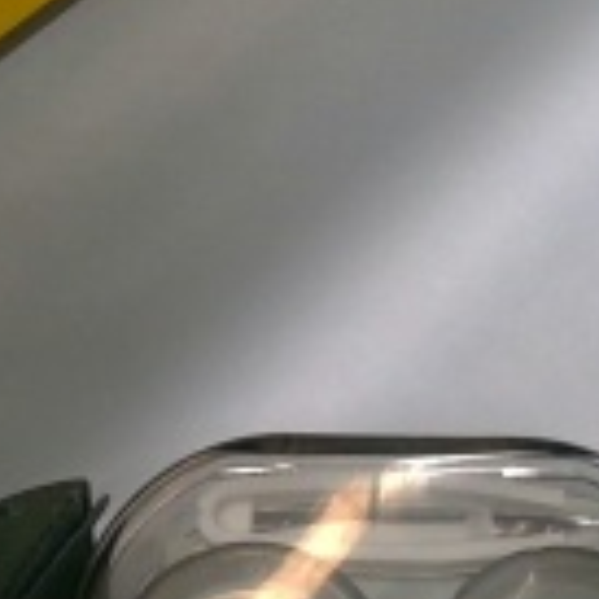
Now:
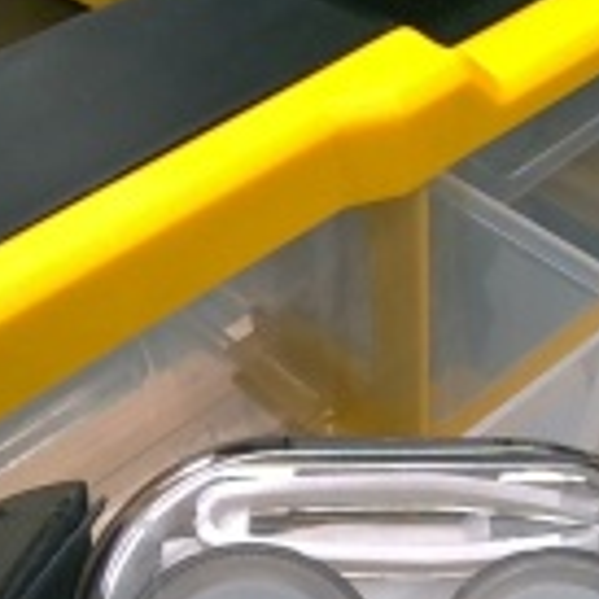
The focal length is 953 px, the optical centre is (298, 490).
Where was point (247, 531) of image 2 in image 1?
moved
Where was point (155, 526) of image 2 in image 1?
moved
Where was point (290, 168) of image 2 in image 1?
out of view
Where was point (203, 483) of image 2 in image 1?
moved
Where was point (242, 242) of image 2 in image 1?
out of view
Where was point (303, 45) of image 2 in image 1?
out of view
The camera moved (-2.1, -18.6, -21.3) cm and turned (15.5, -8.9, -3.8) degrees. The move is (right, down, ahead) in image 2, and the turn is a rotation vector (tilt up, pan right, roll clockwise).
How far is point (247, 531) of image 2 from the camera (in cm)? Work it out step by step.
In image 1: it moved, so can't triangulate
Depth by eye ≈ 8.0 cm
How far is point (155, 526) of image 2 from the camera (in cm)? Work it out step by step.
In image 1: it moved, so can't triangulate
Depth by eye ≈ 8.1 cm
